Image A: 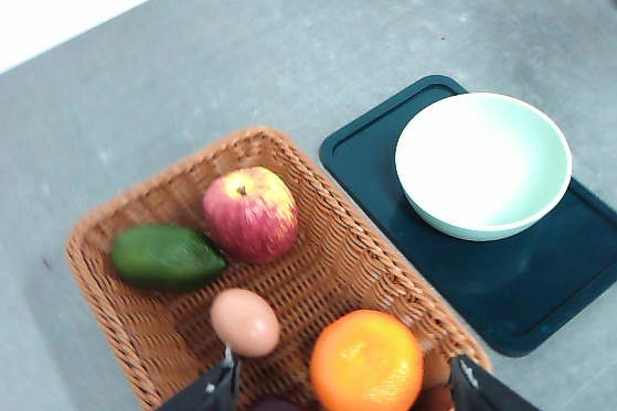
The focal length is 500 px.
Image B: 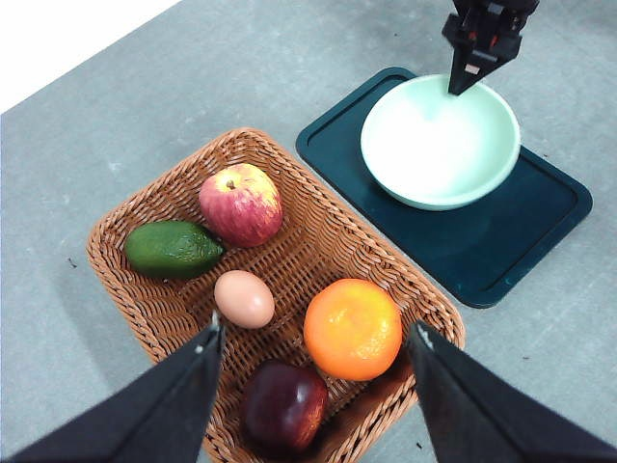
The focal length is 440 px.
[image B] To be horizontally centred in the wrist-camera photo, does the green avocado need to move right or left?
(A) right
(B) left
(A) right
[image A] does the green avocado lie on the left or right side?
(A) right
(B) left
(B) left
